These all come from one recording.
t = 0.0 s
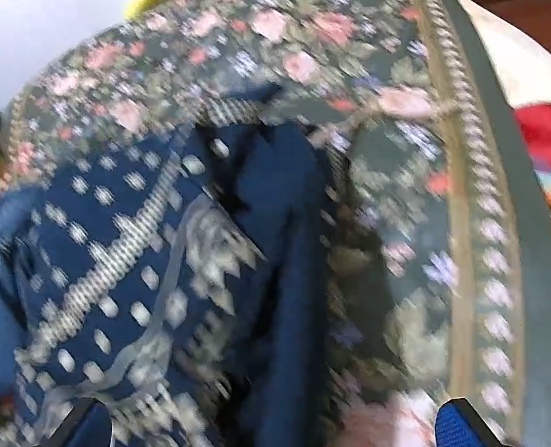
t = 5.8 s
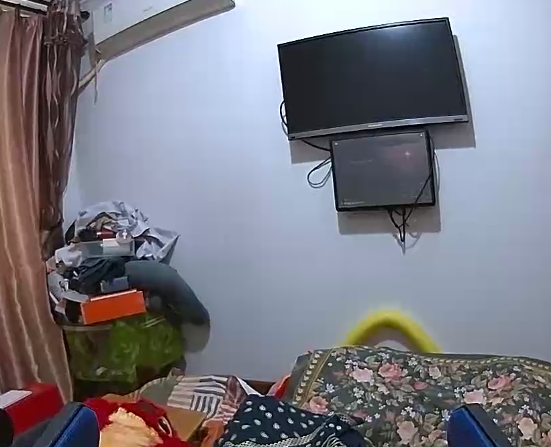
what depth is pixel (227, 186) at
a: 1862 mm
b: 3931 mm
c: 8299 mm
a
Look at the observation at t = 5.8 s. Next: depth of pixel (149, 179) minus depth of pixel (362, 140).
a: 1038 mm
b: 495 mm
b
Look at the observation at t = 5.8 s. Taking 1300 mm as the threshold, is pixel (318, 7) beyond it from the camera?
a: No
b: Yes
b
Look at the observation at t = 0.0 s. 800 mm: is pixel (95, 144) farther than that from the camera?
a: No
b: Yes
a
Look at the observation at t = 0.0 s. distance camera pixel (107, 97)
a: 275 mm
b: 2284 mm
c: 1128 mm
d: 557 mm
d
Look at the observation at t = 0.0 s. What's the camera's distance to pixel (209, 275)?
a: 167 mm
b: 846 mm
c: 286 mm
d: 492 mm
a
